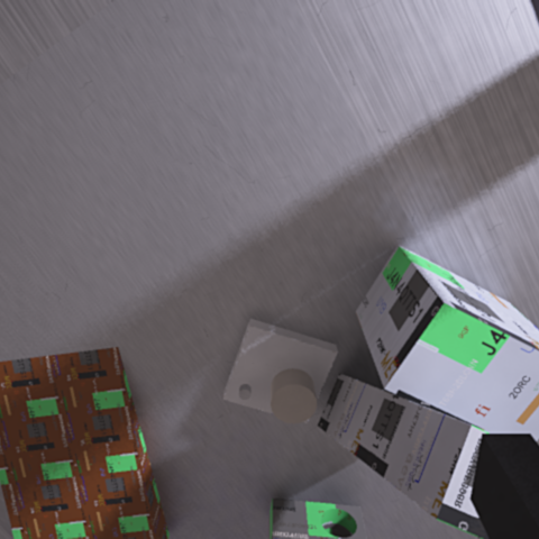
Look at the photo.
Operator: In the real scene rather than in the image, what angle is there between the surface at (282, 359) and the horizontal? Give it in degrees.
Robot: 0
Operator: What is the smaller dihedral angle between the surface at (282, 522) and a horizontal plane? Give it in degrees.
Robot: 90
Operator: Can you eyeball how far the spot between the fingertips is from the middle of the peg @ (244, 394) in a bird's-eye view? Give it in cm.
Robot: 15
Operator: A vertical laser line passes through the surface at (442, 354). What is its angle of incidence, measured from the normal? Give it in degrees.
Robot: 0
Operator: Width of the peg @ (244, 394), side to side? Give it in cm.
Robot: 1
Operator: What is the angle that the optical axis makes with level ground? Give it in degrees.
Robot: 70
